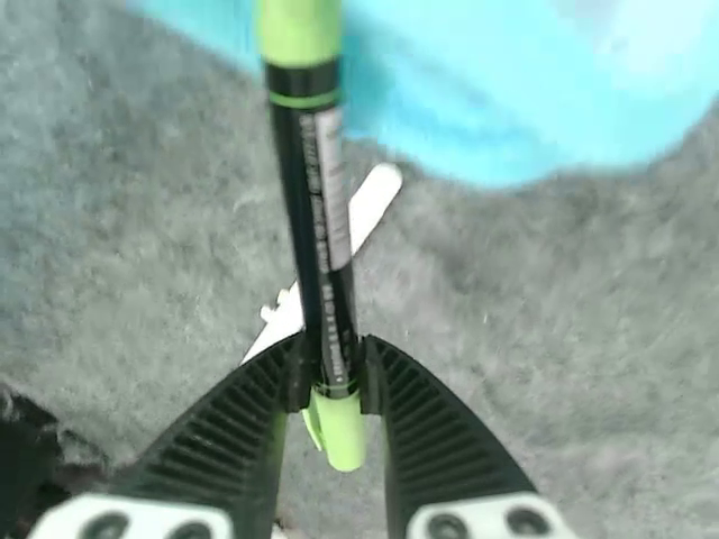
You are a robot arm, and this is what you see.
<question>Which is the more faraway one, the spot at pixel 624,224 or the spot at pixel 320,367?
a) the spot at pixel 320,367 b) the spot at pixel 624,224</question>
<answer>b)</answer>
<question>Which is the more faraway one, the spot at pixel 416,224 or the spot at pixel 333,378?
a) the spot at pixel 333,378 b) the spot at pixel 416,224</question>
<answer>b)</answer>
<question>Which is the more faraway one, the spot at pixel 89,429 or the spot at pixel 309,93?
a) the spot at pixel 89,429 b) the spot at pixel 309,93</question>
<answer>a)</answer>
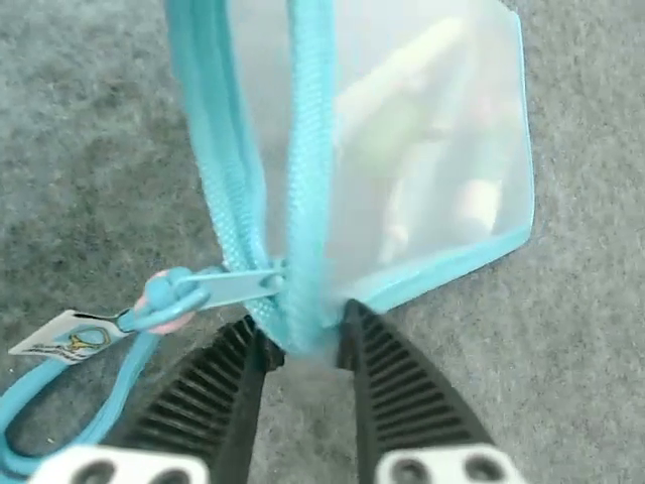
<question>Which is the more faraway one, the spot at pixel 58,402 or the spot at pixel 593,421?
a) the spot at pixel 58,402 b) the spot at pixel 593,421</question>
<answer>b)</answer>
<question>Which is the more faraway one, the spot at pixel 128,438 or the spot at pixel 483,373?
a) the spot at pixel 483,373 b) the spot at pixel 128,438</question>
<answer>a)</answer>
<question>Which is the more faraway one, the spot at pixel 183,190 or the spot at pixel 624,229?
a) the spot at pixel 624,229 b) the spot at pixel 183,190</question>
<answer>a)</answer>
